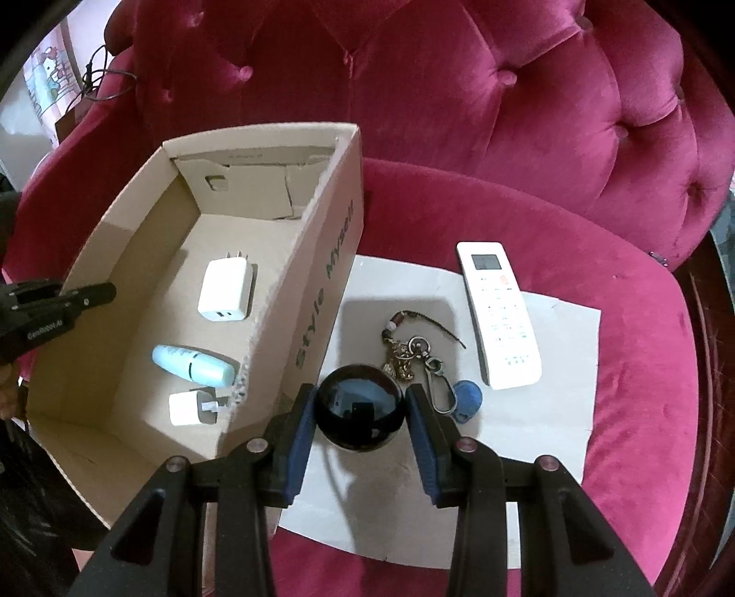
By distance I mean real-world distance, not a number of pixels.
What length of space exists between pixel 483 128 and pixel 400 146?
114 mm

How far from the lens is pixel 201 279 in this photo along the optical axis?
10.10 inches

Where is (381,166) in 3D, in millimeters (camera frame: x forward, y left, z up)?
(327, -23, 196)

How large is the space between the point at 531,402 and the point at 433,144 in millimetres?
318

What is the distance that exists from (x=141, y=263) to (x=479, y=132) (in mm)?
415

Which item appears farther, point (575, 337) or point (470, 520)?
point (575, 337)

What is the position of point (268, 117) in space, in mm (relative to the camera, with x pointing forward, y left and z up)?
(326, 140, 298)

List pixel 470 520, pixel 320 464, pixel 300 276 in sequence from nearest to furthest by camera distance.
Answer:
pixel 470 520, pixel 300 276, pixel 320 464

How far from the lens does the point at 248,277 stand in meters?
0.236

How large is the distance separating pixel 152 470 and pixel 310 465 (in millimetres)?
155

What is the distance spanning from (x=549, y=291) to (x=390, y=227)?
174 mm

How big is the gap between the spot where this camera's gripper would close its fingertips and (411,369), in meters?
0.093

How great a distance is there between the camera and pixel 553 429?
0.185 m

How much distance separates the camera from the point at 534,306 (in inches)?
8.82

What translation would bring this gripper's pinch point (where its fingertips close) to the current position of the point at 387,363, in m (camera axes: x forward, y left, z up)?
(0.088, -0.018, 0.001)

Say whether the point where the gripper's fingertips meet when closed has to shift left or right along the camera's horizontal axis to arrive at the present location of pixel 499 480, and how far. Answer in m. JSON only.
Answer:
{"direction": "right", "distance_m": 0.035}

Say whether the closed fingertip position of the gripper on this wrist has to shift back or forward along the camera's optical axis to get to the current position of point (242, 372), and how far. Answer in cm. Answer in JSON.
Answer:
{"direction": "back", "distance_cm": 2.5}

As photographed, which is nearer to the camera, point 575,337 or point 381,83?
point 575,337

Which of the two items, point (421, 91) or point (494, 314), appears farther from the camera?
point (421, 91)

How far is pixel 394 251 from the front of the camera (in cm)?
26.0

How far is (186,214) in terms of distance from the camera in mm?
272

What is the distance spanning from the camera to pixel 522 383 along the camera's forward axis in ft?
0.612

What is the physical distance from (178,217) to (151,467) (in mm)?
266

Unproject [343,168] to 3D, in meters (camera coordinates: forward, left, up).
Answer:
(0.160, 0.012, 0.094)

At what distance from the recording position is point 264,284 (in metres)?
0.250

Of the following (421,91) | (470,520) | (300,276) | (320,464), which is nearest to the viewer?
(470,520)

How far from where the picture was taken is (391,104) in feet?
0.898
